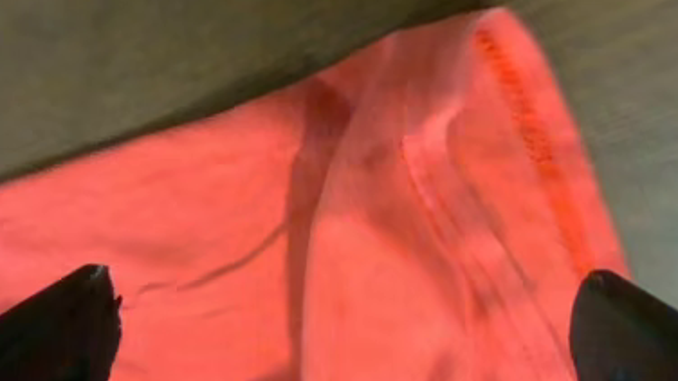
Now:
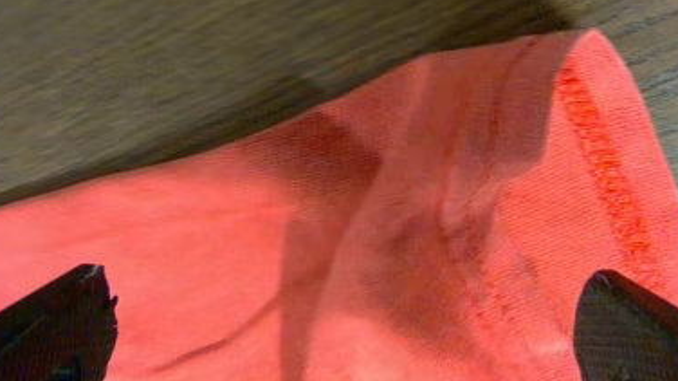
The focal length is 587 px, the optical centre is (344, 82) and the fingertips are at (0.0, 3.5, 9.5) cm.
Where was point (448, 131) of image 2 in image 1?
[406, 88]
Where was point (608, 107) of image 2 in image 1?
[522, 68]
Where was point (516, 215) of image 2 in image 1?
[459, 149]
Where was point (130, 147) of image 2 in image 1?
[173, 109]
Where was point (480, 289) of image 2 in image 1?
[433, 204]
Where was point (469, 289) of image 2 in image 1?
[425, 204]
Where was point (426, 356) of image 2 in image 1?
[394, 251]
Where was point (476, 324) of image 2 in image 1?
[432, 230]
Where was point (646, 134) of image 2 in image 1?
[551, 88]
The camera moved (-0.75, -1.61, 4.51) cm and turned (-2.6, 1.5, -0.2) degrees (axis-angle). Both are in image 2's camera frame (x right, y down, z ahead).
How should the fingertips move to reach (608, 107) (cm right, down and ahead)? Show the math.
Match in image 1: (522, 68)
Lens distortion: small
With the camera's turn undone = (522, 68) rotated by (2.6, -1.5, 0.2) degrees = (506, 42)
Shift in x = 506 − 608 = -102 px
Pixels from centre = 506 − 344 = 162 px
Depth = (focal length × move right − pixels from centre × move ahead) / shift = (587 × (-0.75) − 162 × 4.51) / (-102) = (-440.25 − 730.62) / (-102) = -1170.87 / (-102) = 11.5 cm
Right of the camera = (x − centre x) × depth / focal length = (608 − 344) × 11.5 / 587 = 5.2 cm
Down from the camera = (y − centre y) × depth / focal length = (107 − 82) × 11.5 / 587 = 0.5 cm
Offset = (right, down, depth) − fingertips = (5.2, 0.5, 11.5) − (0.0, 3.5, 9.5) = (5.2, -3.0, 2.0) cm
Between the fingers? no
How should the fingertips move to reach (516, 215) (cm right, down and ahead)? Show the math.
Match in image 1: (459, 149)
Lens distortion: small
With the camera's turn undone = (459, 149) rotated by (2.6, -1.5, 0.2) degrees = (442, 122)
Shift in y = 122 − 215 = -93 px
Pixels from centre = 122 − 82 = 40 px
Depth = (focal length × move down − pixels from centre × move ahead) / shift = (587 × (-1.61) − 40 × 4.51) / (-93) = (-945.07 − 180.4) / (-93) = -1125.47 / (-93) = 12.1 cm
Right of the camera = (x − centre x) × depth / focal length = (516 − 344) × 12.1 / 587 = 3.5 cm
Down from the camera = (y − centre y) × depth / focal length = (215 − 82) × 12.1 / 587 = 2.7 cm
Offset = (right, down, depth) − fingertips = (3.5, 2.7, 12.1) − (0.0, 3.5, 9.5) = (3.5, -0.8, 2.6) cm
Between the fingers? no
